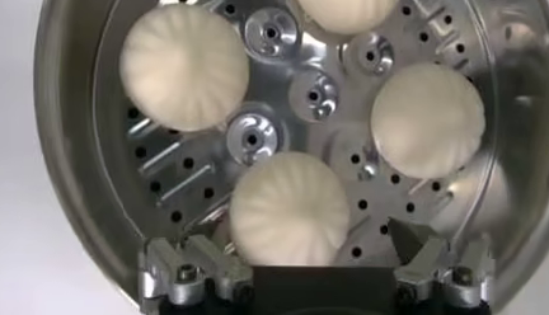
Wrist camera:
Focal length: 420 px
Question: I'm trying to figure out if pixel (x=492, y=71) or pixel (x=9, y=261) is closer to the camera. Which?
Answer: pixel (x=492, y=71)

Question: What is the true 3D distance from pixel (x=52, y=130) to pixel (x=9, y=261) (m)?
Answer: 0.262 m

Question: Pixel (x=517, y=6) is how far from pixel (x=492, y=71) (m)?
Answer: 0.050 m

